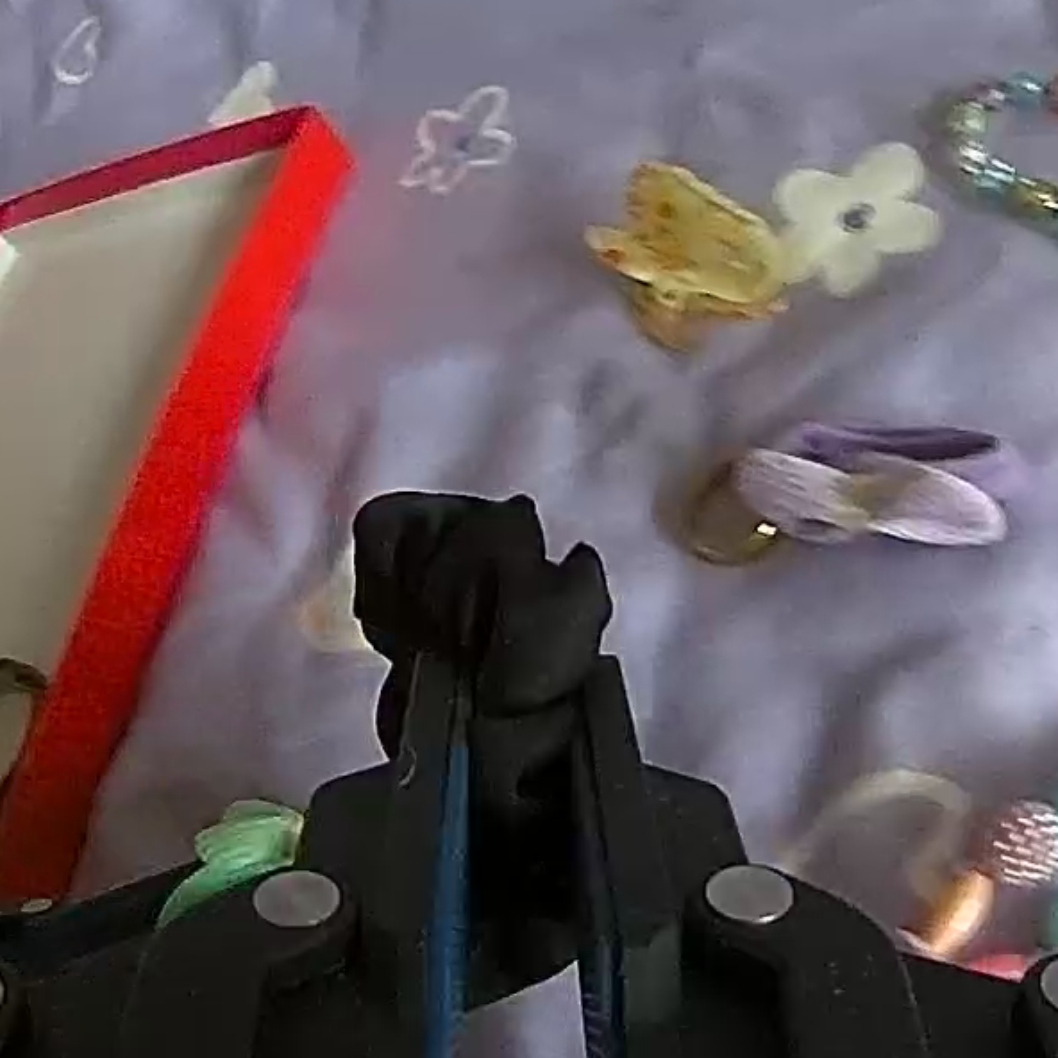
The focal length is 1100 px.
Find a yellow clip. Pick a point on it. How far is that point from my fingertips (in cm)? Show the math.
Where the fingertips would meet: at (513, 704), depth ≈ 12.9 cm
Yellow clip: at (694, 260), depth ≈ 23.4 cm
Ahead = object depth - fingertip depth = 23.4 - 12.9 = 10.5 cm
Right of the fingertips ≈ 4.0 cm
Down from the fingertips ≈ -6.7 cm
Distance = sqrt(ahead^2 + right^2 + down^2) = sqrt(10.5^2 + 4.0^2 + (-6.7)^2) = 13.1 cm
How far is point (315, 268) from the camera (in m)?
0.348
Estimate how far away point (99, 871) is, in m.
0.236
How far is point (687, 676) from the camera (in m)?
0.198
